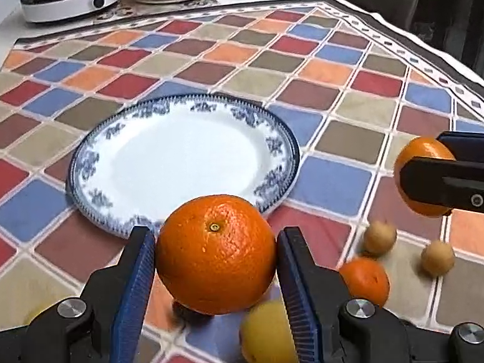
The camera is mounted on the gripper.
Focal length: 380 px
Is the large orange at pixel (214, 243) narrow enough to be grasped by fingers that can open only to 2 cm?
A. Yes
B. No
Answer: B
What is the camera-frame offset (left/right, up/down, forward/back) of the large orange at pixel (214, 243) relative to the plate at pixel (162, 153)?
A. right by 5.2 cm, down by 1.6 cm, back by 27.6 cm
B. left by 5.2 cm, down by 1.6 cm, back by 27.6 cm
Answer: A
